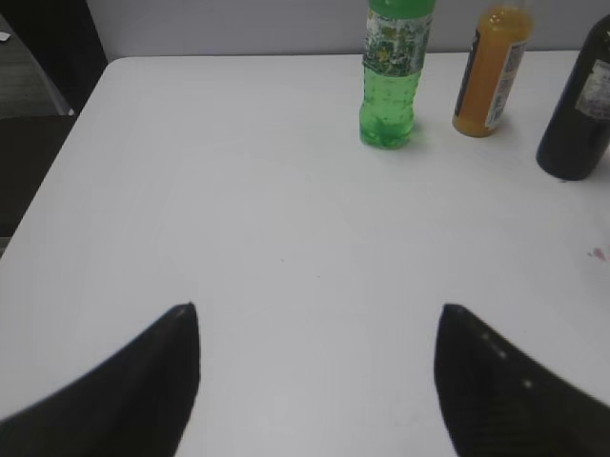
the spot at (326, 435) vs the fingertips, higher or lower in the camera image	lower
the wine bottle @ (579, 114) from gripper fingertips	367 mm
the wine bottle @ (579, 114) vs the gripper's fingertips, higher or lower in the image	higher
